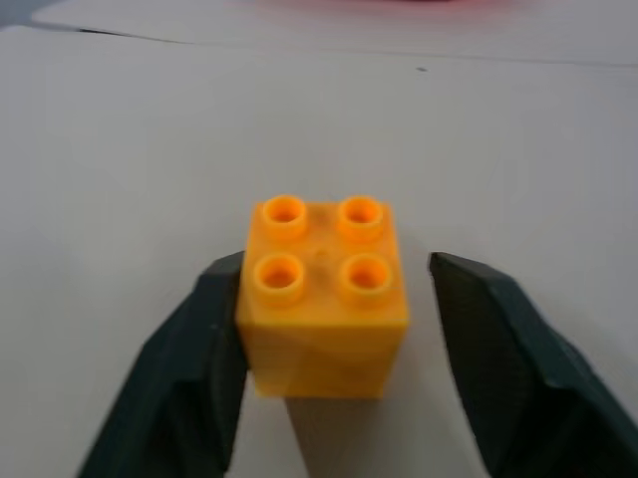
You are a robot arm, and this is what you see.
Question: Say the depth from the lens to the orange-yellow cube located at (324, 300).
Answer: Looks like 7.1 centimetres.

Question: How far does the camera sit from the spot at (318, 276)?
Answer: It's 7.8 centimetres away.

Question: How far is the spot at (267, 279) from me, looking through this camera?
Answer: The camera is 7.9 centimetres from the spot at (267, 279).

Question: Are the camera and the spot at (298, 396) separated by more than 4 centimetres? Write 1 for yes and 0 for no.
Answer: 1

